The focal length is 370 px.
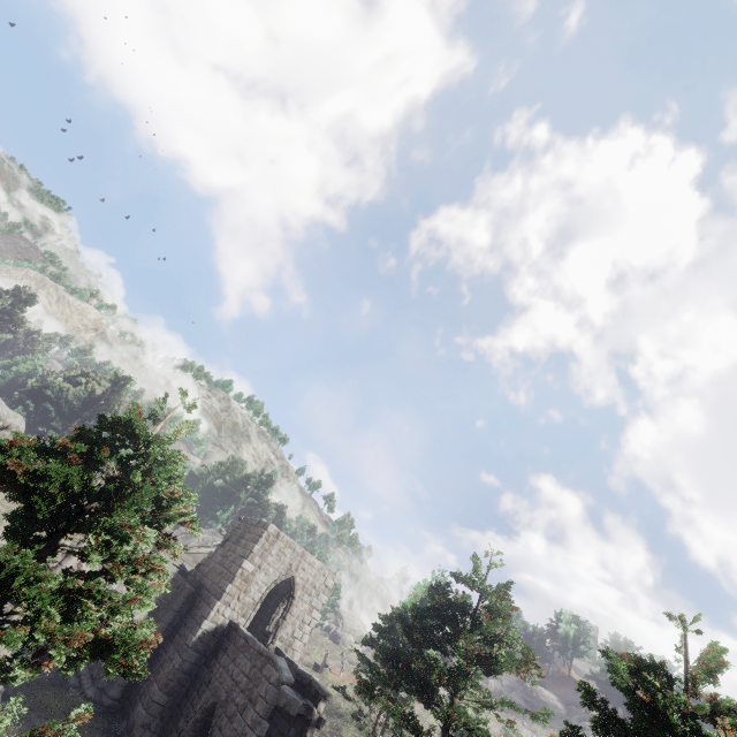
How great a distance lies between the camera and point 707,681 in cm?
707

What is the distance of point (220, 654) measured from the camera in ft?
55.6

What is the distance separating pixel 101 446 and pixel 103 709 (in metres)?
16.6

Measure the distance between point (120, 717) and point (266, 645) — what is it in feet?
21.2

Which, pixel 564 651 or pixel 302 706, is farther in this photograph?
pixel 564 651

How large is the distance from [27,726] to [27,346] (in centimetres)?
6724

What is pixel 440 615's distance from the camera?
15484 millimetres

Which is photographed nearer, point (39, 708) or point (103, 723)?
point (39, 708)

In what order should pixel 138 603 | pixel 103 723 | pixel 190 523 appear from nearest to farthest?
pixel 138 603 < pixel 190 523 < pixel 103 723

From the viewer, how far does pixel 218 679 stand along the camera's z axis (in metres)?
15.9

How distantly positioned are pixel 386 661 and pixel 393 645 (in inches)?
404

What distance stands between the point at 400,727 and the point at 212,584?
1175 cm

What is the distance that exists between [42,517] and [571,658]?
98524 millimetres

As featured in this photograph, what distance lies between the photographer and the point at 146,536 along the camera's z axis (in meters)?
7.53

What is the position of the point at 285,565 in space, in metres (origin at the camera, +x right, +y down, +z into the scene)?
(-4.67, 11.05, 20.62)

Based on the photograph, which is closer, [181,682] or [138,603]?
[138,603]

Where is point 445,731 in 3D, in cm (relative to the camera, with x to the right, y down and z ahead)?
(246, 1165, 1182)

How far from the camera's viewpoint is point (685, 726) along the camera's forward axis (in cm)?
648

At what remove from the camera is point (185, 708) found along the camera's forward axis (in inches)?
624

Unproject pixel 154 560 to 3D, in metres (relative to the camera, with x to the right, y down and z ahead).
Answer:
(-4.89, 4.39, 8.43)

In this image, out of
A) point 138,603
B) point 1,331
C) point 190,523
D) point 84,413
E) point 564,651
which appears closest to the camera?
point 138,603

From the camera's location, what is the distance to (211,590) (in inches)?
764

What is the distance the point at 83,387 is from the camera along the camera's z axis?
39469 mm
